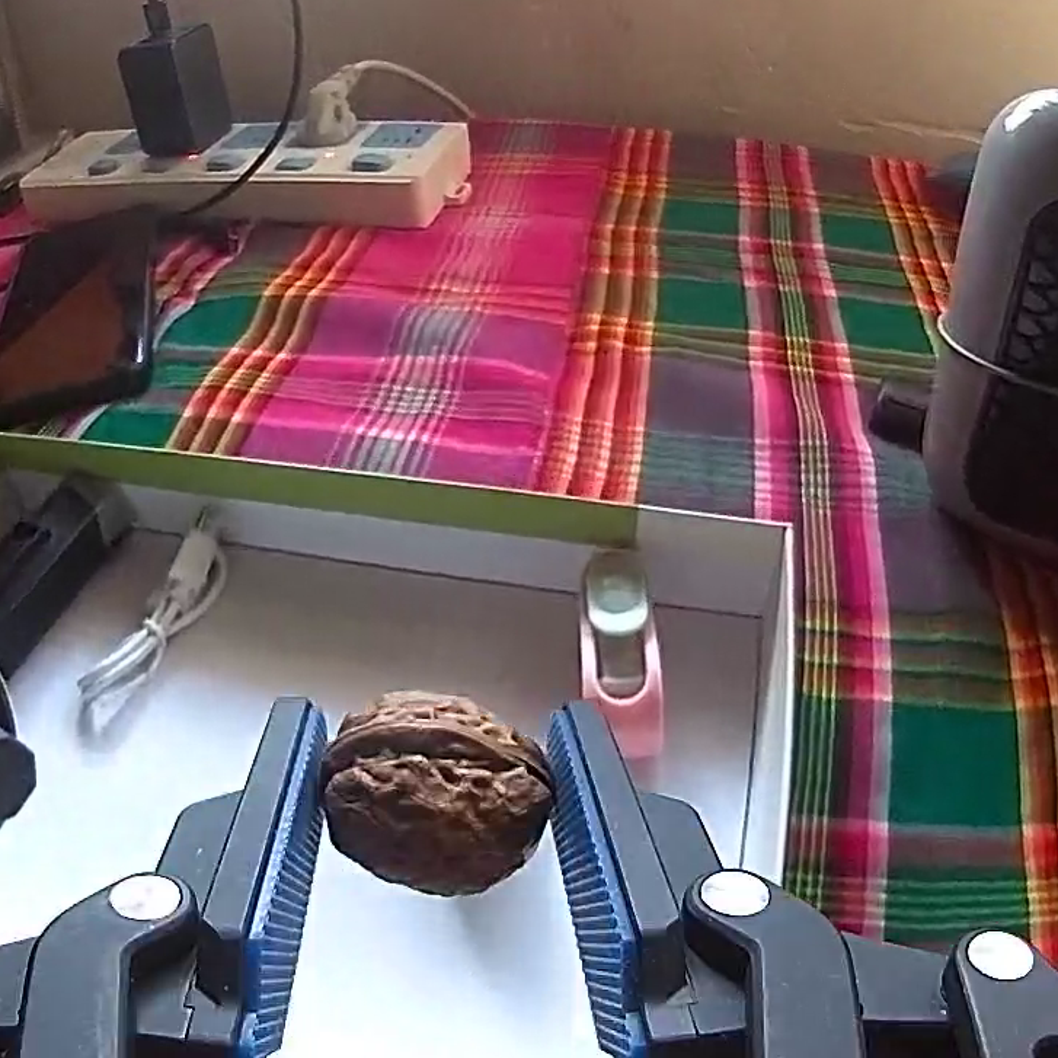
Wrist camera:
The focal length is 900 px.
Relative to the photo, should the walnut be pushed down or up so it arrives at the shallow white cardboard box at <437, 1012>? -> Down.
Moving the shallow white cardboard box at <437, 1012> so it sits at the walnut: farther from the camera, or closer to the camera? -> Closer.
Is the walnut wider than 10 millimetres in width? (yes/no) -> Yes.
